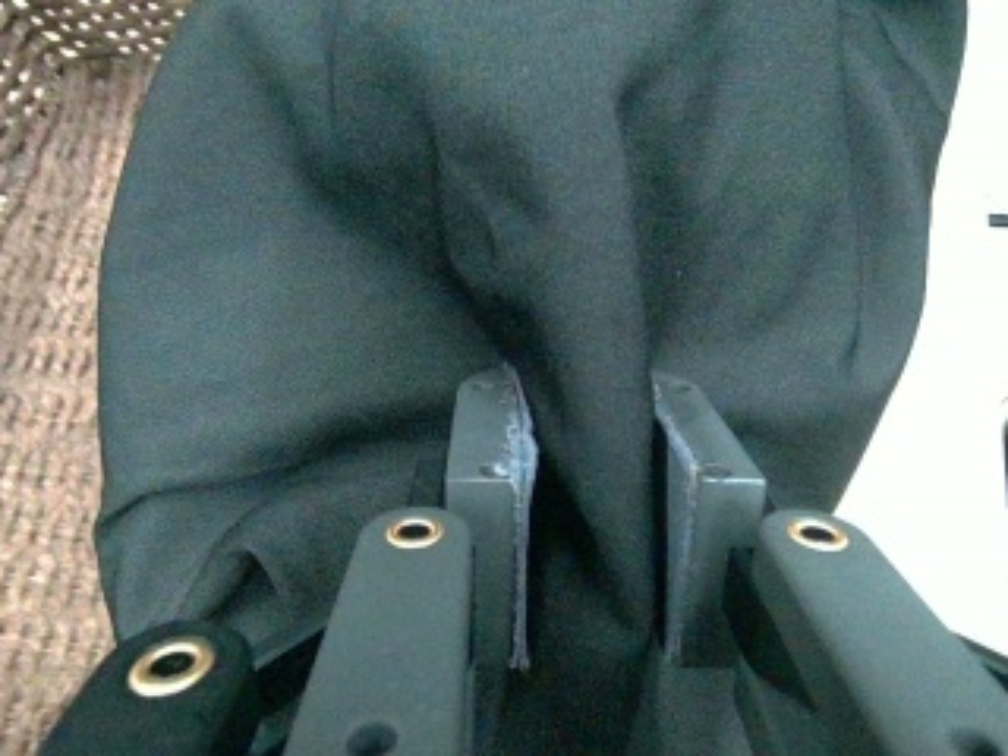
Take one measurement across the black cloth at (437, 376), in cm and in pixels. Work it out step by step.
True size ≈ 13.1 cm
Edges: (102, 376), (896, 376)
Apparent size = 896 − 102 = 794 px
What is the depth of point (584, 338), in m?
0.086
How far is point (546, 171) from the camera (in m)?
0.085
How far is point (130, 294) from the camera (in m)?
0.106
